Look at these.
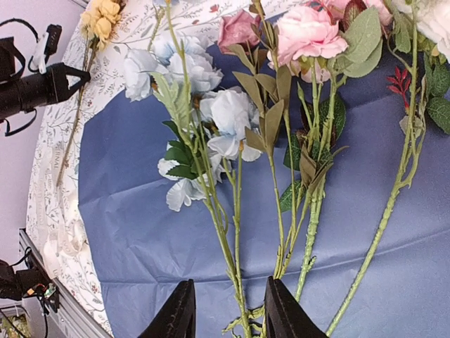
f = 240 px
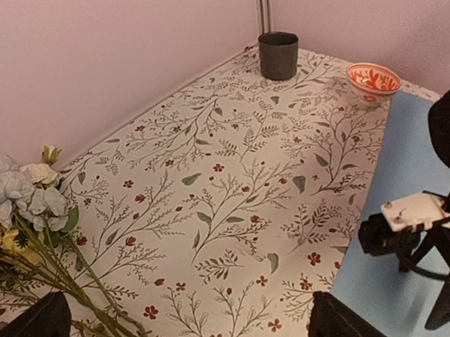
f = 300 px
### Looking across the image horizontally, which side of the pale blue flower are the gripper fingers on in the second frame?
right

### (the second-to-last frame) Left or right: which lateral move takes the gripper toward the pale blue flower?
left

